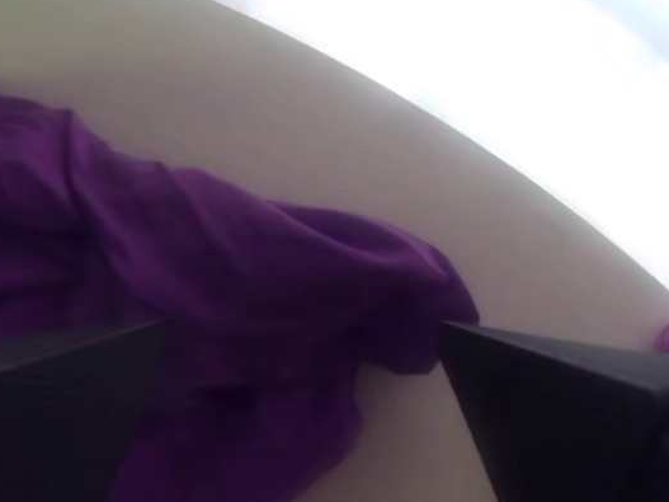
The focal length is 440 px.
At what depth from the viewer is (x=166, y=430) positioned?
197 millimetres

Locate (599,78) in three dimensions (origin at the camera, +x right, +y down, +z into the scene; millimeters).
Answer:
(367, -226, 481)

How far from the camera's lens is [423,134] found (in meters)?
0.382

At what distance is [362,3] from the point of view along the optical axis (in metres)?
0.588

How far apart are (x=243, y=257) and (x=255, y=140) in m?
0.176

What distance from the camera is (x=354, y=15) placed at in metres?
0.610

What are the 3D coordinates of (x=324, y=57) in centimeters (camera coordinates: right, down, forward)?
(-0.9, -19.5, 41.3)

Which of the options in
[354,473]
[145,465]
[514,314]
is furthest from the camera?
[514,314]

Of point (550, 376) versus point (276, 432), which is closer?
point (550, 376)

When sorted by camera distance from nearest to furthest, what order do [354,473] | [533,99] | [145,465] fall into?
[145,465] < [354,473] < [533,99]

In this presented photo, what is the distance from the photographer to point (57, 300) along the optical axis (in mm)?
211

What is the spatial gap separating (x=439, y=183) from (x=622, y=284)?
0.206 meters

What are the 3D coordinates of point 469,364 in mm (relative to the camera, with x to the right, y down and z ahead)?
(31, 26, 95)

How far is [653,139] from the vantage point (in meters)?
0.481

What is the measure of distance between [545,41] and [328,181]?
1.333 ft

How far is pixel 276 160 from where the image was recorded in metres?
0.327

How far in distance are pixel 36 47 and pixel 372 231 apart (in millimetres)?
412

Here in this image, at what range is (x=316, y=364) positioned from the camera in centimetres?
22.5

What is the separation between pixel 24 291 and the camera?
205 mm

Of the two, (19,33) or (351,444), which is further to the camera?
(19,33)

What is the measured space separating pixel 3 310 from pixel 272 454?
0.173 meters

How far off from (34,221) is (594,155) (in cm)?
66.7

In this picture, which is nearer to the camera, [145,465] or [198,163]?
[145,465]
